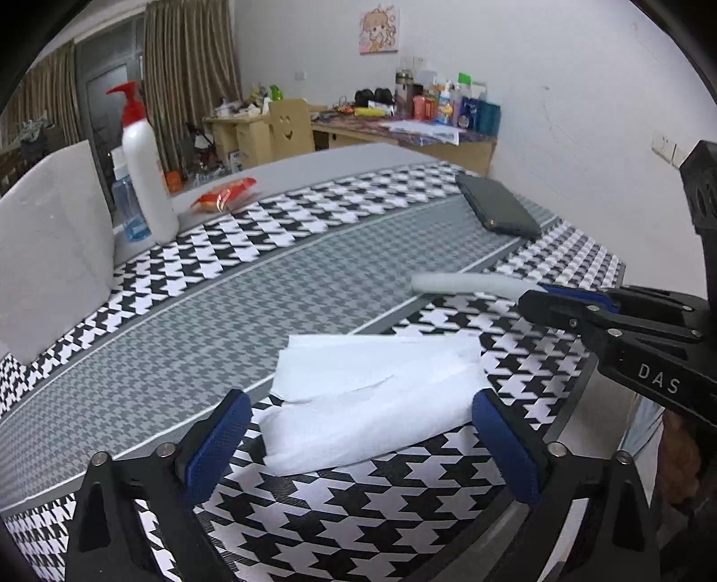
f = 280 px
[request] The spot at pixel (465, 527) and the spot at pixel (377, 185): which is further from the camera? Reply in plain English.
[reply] The spot at pixel (377, 185).
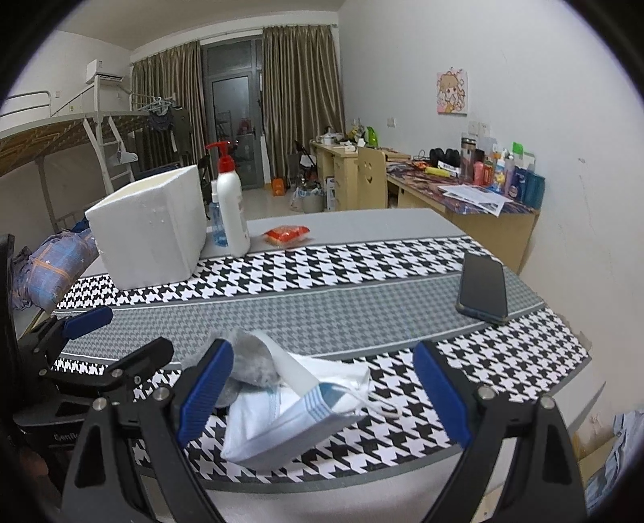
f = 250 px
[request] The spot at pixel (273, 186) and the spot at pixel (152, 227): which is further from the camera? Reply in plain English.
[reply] The spot at pixel (273, 186).
